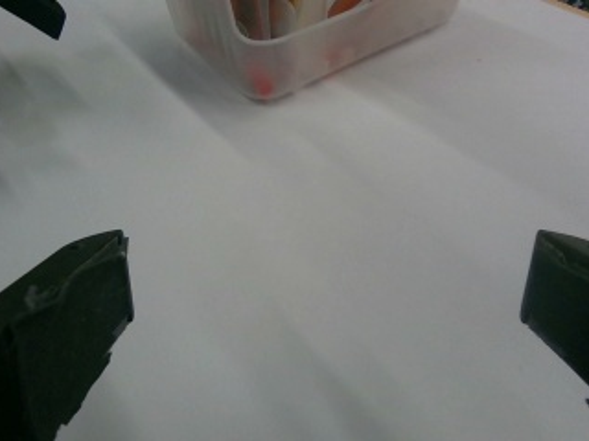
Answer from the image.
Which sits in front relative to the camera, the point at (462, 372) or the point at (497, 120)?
point at (462, 372)
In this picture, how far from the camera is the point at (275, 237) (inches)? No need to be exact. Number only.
8
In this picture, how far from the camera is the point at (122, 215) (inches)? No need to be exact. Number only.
9
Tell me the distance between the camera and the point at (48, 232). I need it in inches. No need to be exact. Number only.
8
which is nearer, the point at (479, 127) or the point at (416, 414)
point at (416, 414)
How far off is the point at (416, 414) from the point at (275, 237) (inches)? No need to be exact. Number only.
4
